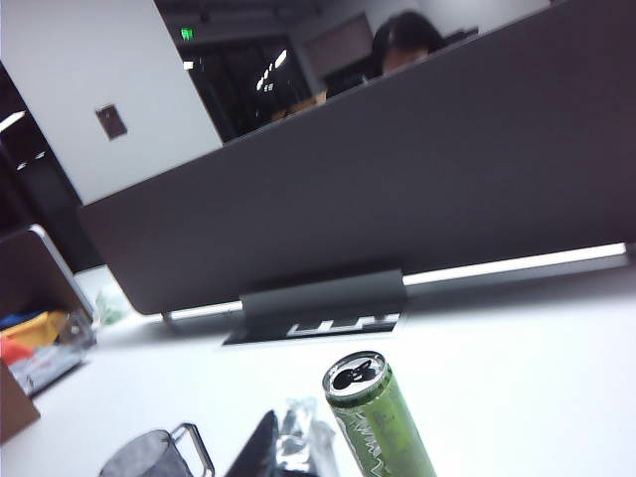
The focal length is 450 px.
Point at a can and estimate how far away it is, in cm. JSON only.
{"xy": [383, 418], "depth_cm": 33.6}
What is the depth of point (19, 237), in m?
1.23
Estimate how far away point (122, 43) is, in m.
3.15
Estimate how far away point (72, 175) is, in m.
2.94
